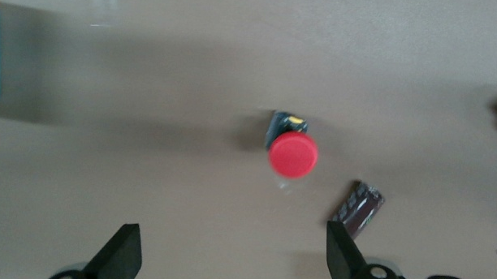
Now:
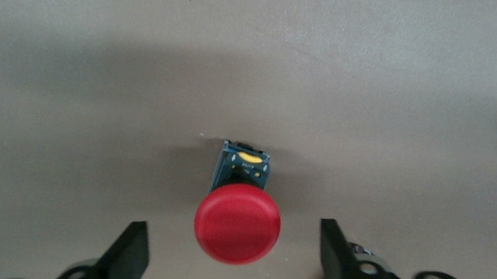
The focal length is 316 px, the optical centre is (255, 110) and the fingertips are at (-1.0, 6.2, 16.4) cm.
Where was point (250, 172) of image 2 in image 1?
[295, 128]
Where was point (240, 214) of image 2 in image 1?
[295, 148]
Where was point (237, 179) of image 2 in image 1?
[290, 131]
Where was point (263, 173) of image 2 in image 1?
[303, 129]
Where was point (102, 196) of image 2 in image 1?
[197, 149]
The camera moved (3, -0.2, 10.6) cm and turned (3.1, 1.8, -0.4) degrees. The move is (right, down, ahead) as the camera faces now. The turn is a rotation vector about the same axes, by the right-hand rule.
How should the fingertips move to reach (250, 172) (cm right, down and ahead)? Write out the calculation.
Match in image 1: (295, 128)
Lens distortion: small
Corrected for the turn = (295, 128) rotated by (-3.1, -1.8, 0.4) degrees = (285, 145)
Disparity in x = 285 - 250 = 35 px
Pixels from centre = 285 - 255 = 30 px
Depth = (focal length * move right - pixels from centre * move ahead) / disparity = (316 * 3 - 30 * 10.6) / 35 = (948 - 318) / 35 = 630 / 35 = 18.0 cm
Right of the camera = (x - centre x) * depth / focal length = (250 - 255) * 18.0 / 316 = -0.3 cm
Down from the camera = (y - centre y) * depth / focal length = (172 - 110) * 18.0 / 316 = 3.5 cm
Offset = (right, down, depth) - fingertips = (-0.3, 3.5, 18.0) - (-1.0, 6.2, 16.4) = (0.7, -2.7, 1.6) cm
If I closed now, would that point be between the fingertips? no
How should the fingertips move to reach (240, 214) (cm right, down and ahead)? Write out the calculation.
Match in image 1: (295, 148)
Lens distortion: small
Corrected for the turn = (295, 148) rotated by (-3.1, -1.8, 0.4) degrees = (285, 166)
Disparity in y = 166 - 214 = -48 px
Pixels from centre = 166 - 110 = 56 px
Depth = (focal length * move down - pixels from centre * move ahead) / disparity = (316 * (-0.2) - 56 * 10.6) / (-48) = (-63.2 - 593.6) / (-48) = -656.8 / (-48) = 13.7 cm
Right of the camera = (x - centre x) * depth / focal length = (240 - 255) * 13.7 / 316 = -0.7 cm
Down from the camera = (y - centre y) * depth / focal length = (214 - 110) * 13.7 / 316 = 4.5 cm
Offset = (right, down, depth) - fingertips = (-0.7, 4.5, 13.7) - (-1.0, 6.2, 16.4) = (0.3, -1.7, -2.7) cm
If I closed now, would that point be between the fingertips? no
